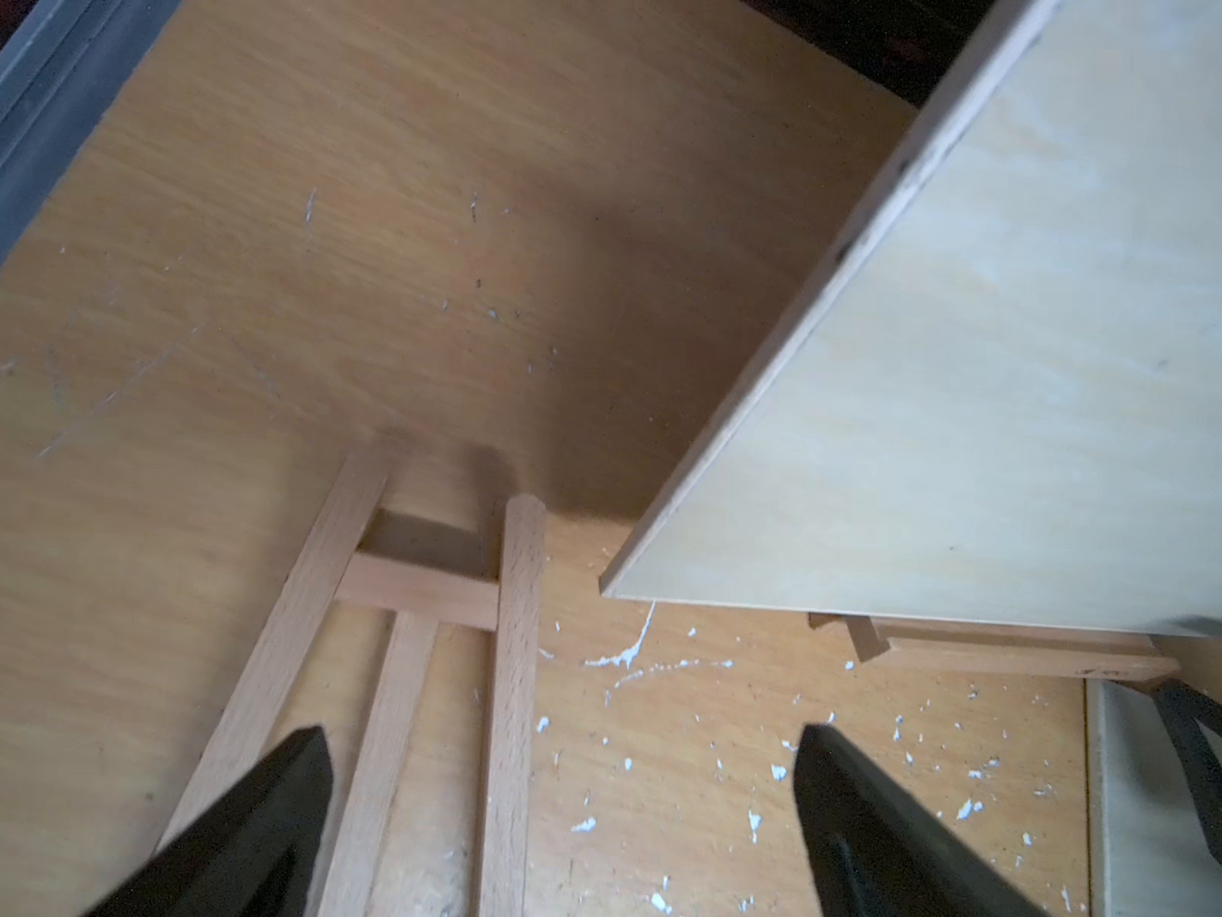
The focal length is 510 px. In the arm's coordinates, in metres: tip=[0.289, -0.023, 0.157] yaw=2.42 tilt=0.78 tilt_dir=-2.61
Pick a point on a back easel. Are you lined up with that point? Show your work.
Back easel: pixel (430, 597)
Where the gripper would land if lowered straight down: (453, 671)
Error right in the picture ~ -0.014 m
Error up in the picture ~ 0.030 m
Picture right, in the arm's axes = (cos(yaw), sin(yaw)) = (cos(2.42), sin(2.42)) = (-0.751, 0.661)
Picture up, in the arm's axes = (-sin(yaw), cos(yaw)) = (-0.661, -0.751)
Move = error right * picture right + error up * picture up = -0.014 * (-0.751, 0.661) + 0.030 * (-0.661, -0.751) = (-0.009, -0.032) m
New position = tip + move = (0.289, -0.023) + (-0.009, -0.032) = (0.280, -0.055) m
Distance to move = sqrt((-0.009)**2 + (-0.032)**2) = 0.033 m
Lined up (within 0.02 m)? 0.033 >= 0.02, so no
